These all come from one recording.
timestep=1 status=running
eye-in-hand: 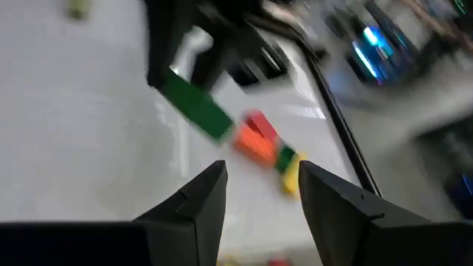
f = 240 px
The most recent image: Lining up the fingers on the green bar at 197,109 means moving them 3.1 cm left and 2.4 cm up.
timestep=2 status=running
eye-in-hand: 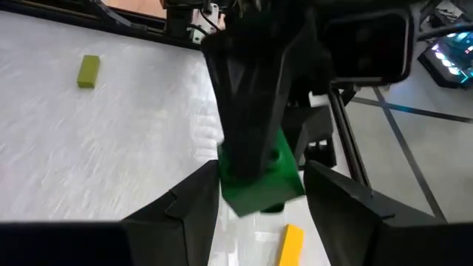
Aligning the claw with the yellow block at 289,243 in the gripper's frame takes 6.1 cm right and 20.0 cm down.
